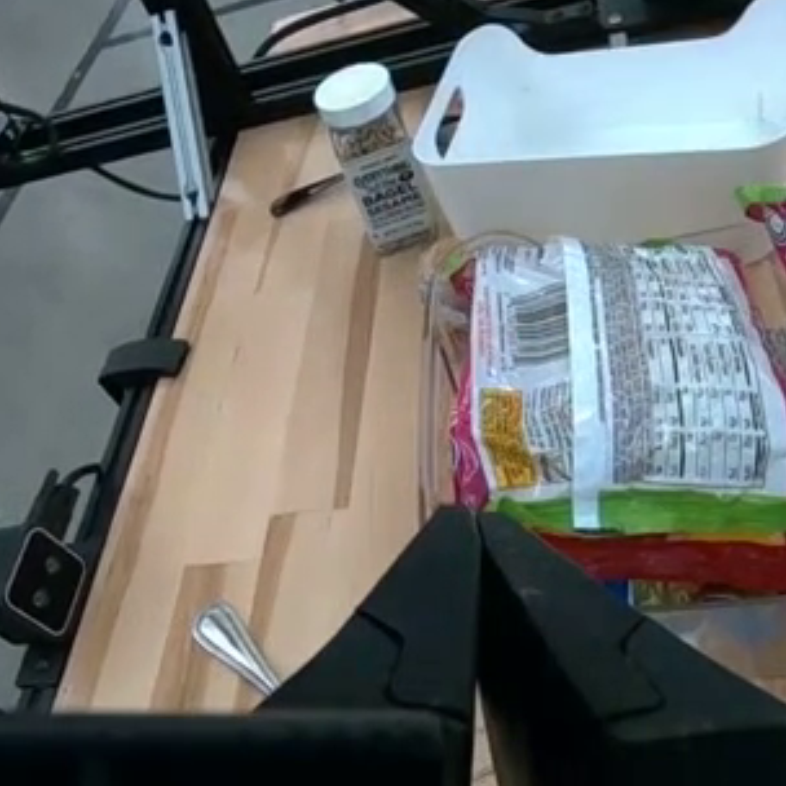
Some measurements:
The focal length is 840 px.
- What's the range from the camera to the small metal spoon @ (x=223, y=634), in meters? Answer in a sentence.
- The small metal spoon @ (x=223, y=634) is at a depth of 0.398 m.
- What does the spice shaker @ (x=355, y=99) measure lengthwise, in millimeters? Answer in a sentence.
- In the real world, the longest dimension of the spice shaker @ (x=355, y=99) is about 111 mm.
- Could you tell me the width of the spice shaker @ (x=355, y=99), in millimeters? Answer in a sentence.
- The breadth of the spice shaker @ (x=355, y=99) is about 40 mm.
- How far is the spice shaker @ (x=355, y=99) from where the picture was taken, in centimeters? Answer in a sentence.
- From where the picture was taken, the spice shaker @ (x=355, y=99) is about 45.5 cm away.
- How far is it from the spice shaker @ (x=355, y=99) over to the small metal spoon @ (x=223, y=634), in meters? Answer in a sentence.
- The distance from the spice shaker @ (x=355, y=99) to the small metal spoon @ (x=223, y=634) is 0.286 m.
